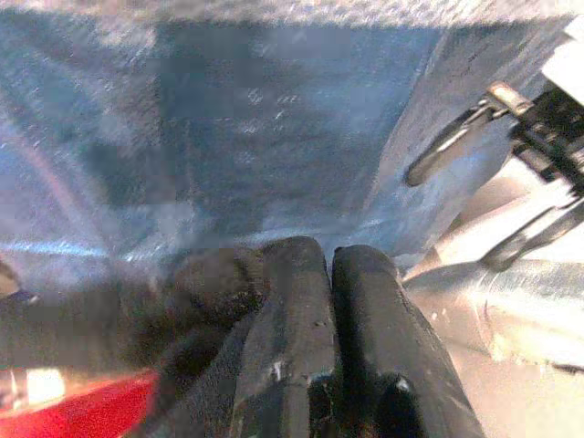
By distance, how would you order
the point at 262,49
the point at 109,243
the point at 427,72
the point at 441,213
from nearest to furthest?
the point at 262,49 → the point at 427,72 → the point at 109,243 → the point at 441,213

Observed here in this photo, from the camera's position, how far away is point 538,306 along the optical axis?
29.7 cm

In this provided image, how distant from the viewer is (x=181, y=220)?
11.62 inches

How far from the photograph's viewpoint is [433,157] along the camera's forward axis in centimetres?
28.1

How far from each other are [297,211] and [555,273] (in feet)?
0.70

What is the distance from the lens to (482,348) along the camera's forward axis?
36.7cm

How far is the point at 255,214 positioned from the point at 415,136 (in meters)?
0.14

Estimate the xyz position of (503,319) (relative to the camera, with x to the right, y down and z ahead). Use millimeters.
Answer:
(182, 89, 323)

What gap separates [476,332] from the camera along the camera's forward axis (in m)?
0.36

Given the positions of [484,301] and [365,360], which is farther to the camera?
[484,301]

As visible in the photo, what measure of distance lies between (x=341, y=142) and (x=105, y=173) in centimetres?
16.0

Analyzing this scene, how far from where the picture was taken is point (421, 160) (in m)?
0.29

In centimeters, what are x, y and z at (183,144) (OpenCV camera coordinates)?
(-6.9, -4.6, 23.0)

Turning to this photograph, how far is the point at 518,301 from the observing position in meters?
0.31

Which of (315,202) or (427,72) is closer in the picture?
(427,72)

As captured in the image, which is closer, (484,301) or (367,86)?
(367,86)

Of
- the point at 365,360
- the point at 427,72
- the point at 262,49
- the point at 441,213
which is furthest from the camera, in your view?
the point at 441,213

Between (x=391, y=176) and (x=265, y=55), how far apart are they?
16.7cm

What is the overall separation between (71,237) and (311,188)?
19.6cm

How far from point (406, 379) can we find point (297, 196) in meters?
0.26

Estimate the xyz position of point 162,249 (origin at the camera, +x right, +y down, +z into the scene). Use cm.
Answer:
(-11.3, 2.7, 31.7)

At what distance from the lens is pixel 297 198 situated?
0.31 metres

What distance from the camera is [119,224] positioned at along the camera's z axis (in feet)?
0.93
